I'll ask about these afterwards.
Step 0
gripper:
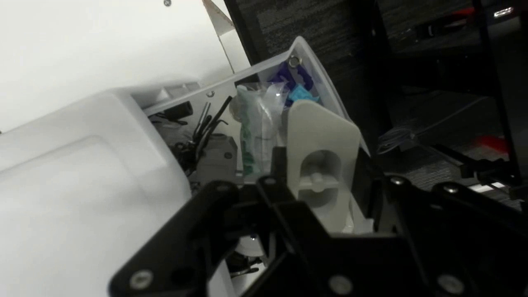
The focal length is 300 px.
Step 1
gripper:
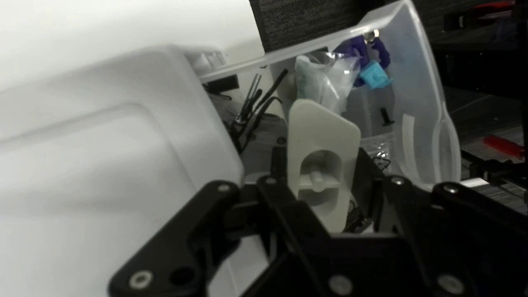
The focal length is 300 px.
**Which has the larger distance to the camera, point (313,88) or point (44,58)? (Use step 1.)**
point (44,58)

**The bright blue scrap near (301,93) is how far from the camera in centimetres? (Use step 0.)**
20

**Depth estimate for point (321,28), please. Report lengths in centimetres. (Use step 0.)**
103

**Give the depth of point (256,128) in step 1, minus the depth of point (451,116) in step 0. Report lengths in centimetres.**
-85

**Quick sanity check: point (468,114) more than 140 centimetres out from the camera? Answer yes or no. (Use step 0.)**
no

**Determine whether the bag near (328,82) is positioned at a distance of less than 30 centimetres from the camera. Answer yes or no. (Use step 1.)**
yes

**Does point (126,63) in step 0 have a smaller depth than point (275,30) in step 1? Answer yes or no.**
yes

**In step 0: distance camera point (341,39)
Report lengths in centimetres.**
104

